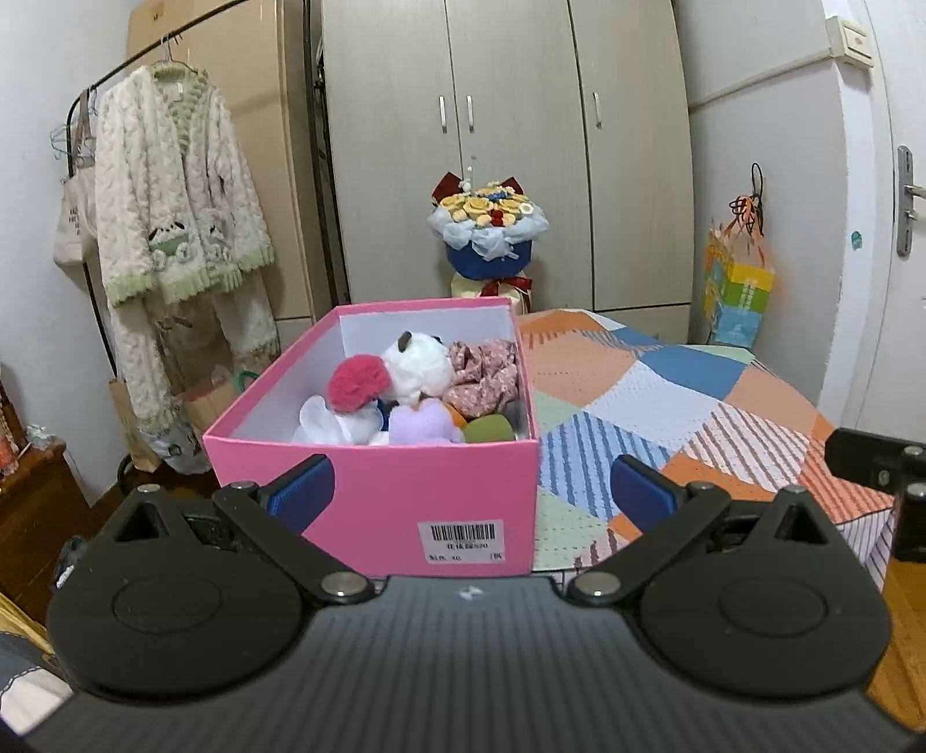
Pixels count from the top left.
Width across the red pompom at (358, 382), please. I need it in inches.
2.4 inches.
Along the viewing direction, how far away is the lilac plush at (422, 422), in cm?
33.3 centimeters.
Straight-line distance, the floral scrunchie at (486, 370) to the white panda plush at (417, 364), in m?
0.063 meters.
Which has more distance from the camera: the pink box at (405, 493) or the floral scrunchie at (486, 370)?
The floral scrunchie.
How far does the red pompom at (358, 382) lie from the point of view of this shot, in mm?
364 millimeters.
